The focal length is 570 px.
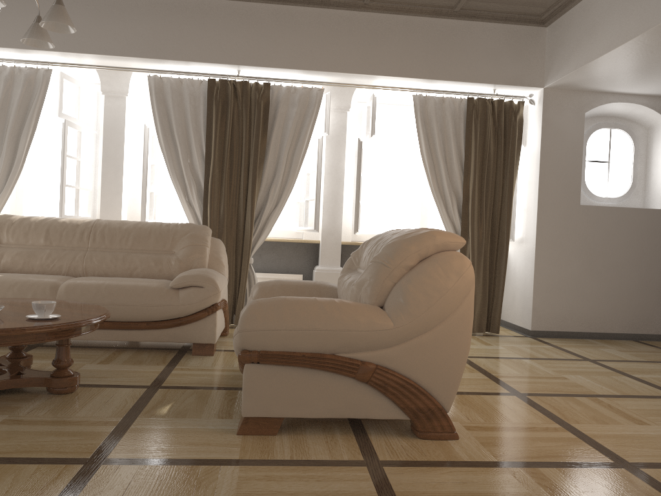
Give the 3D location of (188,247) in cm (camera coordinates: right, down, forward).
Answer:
(-109, 0, 437)

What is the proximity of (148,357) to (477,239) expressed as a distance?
10.1ft

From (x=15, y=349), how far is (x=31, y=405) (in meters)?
0.67

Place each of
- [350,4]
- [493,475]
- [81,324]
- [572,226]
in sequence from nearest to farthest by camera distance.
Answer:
[493,475] → [81,324] → [350,4] → [572,226]

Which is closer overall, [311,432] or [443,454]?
[443,454]

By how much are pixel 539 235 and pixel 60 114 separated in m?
4.52

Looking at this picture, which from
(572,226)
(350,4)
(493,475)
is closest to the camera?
(493,475)

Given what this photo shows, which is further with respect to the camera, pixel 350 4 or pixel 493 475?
pixel 350 4

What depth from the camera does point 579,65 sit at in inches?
183

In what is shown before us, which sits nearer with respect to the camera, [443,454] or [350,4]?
[443,454]

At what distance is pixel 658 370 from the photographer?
160 inches

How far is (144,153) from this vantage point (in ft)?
17.3

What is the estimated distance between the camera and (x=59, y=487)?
1.82 m

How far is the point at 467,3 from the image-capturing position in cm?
493

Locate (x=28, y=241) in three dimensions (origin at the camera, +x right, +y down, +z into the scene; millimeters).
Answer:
(-2266, -51, 4298)

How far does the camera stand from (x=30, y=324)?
98.6 inches

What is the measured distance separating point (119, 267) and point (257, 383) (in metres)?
2.34

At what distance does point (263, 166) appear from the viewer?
520 cm

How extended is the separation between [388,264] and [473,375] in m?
1.47

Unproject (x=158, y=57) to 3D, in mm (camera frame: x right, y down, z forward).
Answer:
(-1482, -1643, 4932)

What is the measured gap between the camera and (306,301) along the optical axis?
2.44 m

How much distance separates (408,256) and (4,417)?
188 cm

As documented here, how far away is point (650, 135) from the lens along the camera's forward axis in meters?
5.60
